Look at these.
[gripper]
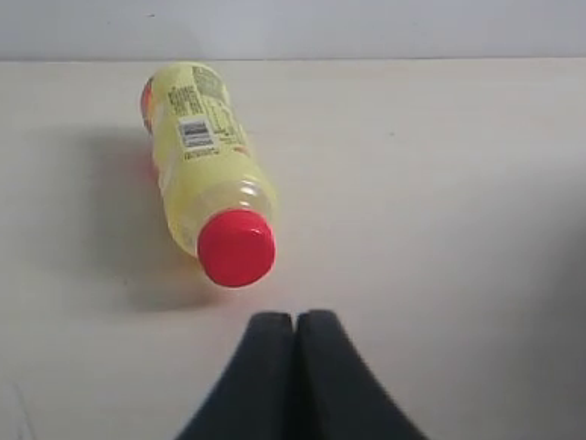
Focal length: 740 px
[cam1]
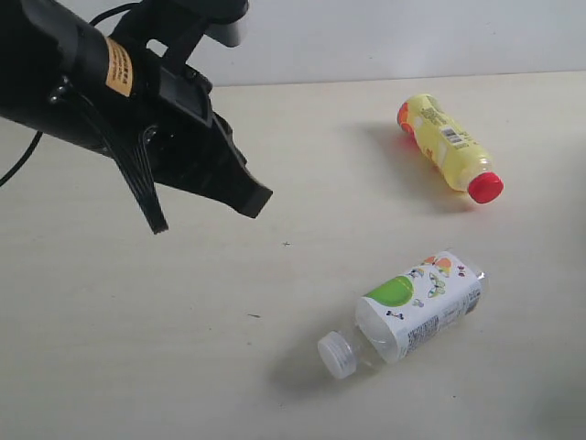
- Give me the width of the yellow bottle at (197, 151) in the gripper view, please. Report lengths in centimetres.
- Approx. 5.8 cm
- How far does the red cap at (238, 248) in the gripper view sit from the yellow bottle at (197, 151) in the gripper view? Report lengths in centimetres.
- Approx. 7.4 cm
